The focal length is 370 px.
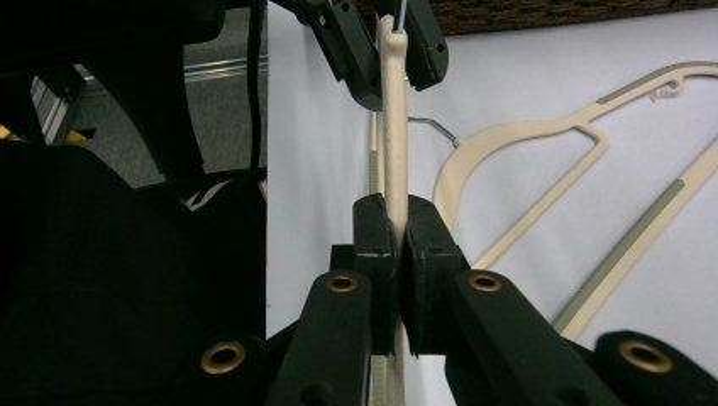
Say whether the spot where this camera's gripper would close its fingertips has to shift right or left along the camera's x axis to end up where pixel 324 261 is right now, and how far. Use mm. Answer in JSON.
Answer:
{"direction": "left", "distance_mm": 29}

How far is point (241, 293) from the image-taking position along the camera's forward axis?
30.8 centimetres

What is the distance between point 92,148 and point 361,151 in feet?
4.412

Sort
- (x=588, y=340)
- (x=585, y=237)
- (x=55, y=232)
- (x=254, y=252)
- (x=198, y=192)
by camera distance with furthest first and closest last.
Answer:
(x=198, y=192) → (x=254, y=252) → (x=55, y=232) → (x=585, y=237) → (x=588, y=340)

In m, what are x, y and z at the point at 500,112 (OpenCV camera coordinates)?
(0.108, -0.069, 0.278)

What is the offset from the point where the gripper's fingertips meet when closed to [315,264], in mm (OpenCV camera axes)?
(-34, 28, 108)

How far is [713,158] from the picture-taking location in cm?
24.3

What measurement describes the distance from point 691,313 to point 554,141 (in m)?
0.128

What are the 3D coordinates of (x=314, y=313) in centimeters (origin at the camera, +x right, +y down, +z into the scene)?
(-0.8, 1.9, 6.4)

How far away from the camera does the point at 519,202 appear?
23.6 centimetres

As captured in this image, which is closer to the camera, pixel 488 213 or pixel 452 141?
pixel 488 213

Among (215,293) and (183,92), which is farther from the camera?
(183,92)

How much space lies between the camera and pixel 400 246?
0.306 ft

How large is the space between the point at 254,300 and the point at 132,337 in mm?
93

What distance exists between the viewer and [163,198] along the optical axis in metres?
0.412

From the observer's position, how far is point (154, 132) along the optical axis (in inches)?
18.21

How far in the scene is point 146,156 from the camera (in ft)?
3.969

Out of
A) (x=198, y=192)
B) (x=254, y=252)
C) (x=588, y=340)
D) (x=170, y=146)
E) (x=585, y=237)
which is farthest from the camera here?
(x=170, y=146)

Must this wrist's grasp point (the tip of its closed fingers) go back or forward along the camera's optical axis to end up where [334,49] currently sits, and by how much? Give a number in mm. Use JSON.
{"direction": "forward", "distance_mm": 23}

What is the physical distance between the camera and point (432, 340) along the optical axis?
0.262 feet

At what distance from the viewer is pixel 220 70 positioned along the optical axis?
1.395 meters

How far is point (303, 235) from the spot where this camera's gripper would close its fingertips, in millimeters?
127

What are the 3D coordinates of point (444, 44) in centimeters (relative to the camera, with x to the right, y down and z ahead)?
(3.3, -5.9, 13.7)

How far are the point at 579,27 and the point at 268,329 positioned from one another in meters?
0.357

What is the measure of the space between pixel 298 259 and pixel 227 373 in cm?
17.1

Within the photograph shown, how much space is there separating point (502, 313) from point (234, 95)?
4.589 feet

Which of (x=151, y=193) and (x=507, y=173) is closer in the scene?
(x=507, y=173)
